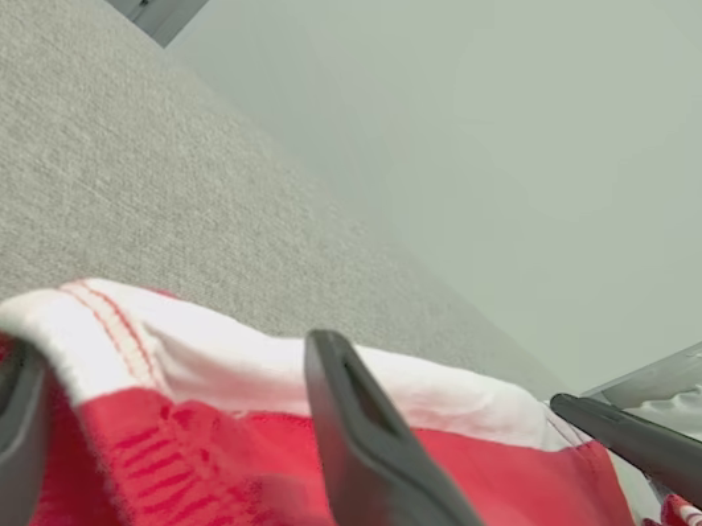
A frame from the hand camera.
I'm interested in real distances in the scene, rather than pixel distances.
The spot at [473, 459] and the spot at [665, 263] are 84.0 cm apart.
The distance between the lens and the spot at [226, 70] is 64.5 cm.
In camera coordinates, the spot at [403, 27] has a depth of 66.0 cm.
The estimated distance from the spot at [403, 27] to the spot at [154, 136] is 48.7 cm.
